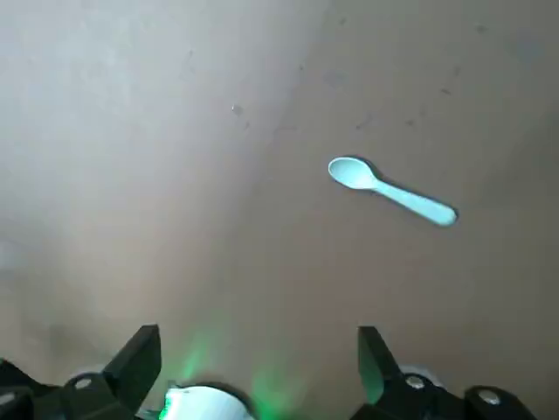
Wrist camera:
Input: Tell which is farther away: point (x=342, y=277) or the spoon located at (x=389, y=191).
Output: Point (x=342, y=277)
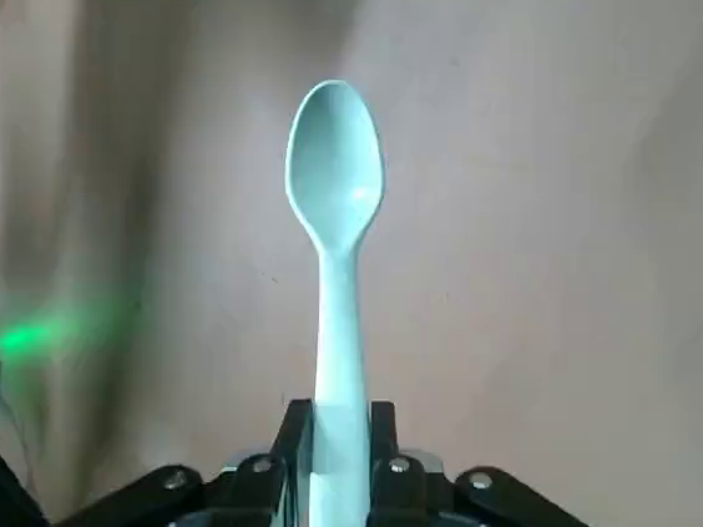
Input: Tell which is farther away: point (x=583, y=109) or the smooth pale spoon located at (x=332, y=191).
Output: Point (x=583, y=109)
